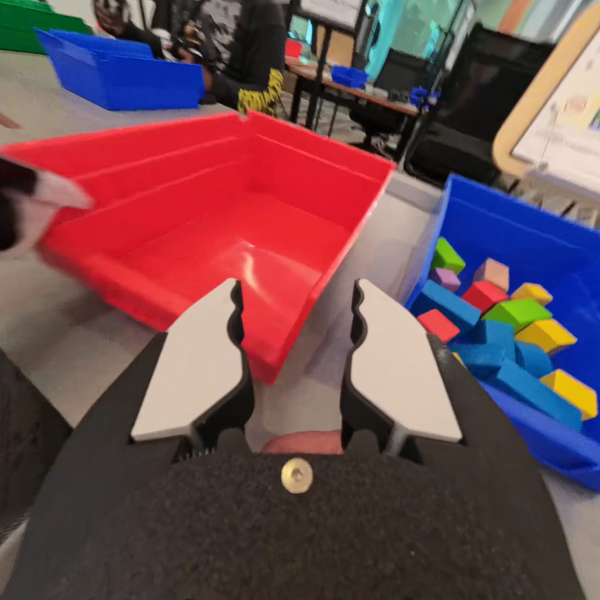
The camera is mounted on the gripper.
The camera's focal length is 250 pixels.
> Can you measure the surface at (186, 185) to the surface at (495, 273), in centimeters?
39 centimeters.
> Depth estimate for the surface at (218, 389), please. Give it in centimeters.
7 centimeters.
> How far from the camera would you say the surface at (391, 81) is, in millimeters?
2605 millimeters.
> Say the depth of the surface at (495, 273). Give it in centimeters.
32 centimeters.
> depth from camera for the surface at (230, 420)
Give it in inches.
3 inches.
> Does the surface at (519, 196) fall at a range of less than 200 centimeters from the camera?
No.
